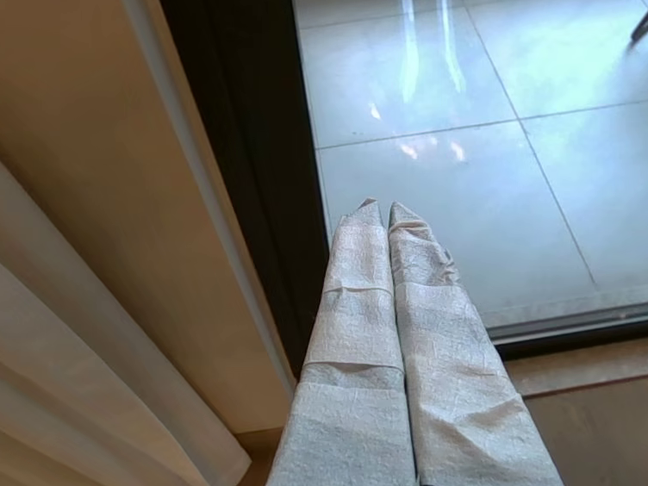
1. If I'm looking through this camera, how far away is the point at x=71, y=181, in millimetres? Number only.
497
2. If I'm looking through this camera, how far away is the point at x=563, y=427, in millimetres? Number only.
1126
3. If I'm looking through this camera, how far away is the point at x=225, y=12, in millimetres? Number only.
486
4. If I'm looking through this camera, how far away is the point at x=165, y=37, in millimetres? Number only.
486
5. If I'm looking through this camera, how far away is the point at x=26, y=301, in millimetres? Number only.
473
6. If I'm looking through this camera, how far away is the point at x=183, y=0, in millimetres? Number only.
467
